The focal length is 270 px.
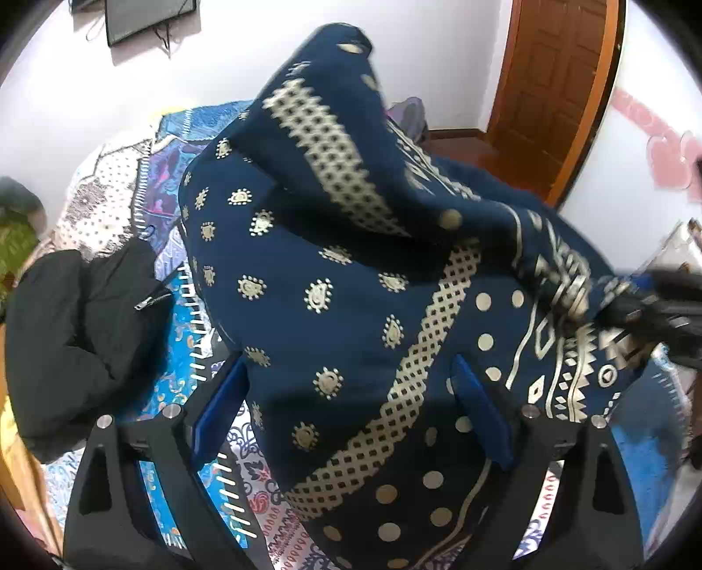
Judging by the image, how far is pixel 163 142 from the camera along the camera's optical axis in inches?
13.90

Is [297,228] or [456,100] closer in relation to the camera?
[297,228]

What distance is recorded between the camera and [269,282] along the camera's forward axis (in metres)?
0.090

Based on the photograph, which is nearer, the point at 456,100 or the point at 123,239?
the point at 123,239

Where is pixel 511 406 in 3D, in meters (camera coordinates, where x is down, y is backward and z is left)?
(0.039, -0.068, -0.051)

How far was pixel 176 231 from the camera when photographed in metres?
0.224

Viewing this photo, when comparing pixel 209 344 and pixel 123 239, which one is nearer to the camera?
pixel 209 344

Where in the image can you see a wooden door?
(558, 87)

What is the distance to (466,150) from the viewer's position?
1.586 meters

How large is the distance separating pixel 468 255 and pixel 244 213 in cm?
9.3

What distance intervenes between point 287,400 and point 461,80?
2.027 m

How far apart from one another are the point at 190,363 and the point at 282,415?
0.466 ft

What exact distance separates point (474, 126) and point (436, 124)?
17.33 inches

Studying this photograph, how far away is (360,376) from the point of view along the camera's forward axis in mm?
85

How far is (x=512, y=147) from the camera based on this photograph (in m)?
1.514

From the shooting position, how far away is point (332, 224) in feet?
0.322

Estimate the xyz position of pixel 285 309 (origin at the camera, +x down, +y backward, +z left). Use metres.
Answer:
(0.008, -0.089, 0.022)

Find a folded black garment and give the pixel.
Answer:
[74, 334]

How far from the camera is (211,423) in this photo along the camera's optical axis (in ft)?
0.217
